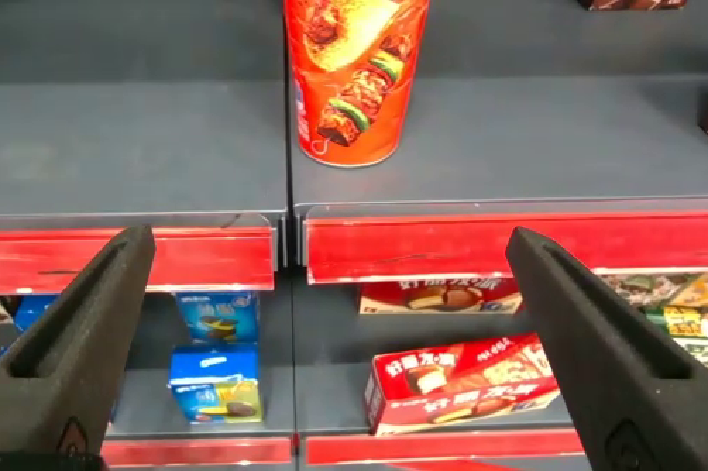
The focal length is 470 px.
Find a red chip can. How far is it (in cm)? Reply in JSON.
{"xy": [354, 37], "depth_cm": 23.2}
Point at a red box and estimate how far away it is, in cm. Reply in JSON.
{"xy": [436, 387], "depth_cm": 51.4}
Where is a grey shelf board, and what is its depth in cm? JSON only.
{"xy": [69, 112], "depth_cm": 34.1}
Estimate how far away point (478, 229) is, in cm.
27.6
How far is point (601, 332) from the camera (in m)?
0.086
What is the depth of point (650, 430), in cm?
7.3
